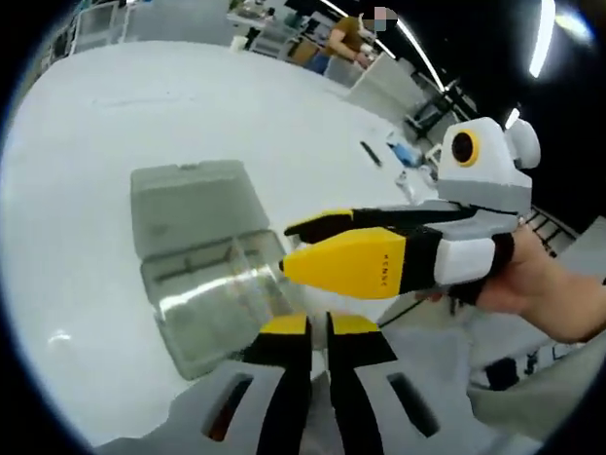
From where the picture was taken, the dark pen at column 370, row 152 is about 66.2cm away.
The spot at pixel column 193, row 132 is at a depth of 31.4cm.
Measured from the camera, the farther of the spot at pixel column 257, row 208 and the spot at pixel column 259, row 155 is the spot at pixel column 259, row 155.
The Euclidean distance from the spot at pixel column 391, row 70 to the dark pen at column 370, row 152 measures 66.6cm.
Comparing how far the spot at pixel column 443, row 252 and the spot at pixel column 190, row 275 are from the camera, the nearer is the spot at pixel column 443, row 252.
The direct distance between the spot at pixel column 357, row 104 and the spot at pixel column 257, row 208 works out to 107.6cm.
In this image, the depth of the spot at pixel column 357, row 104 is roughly 101.4cm.
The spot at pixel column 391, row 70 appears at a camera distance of 81.7cm.
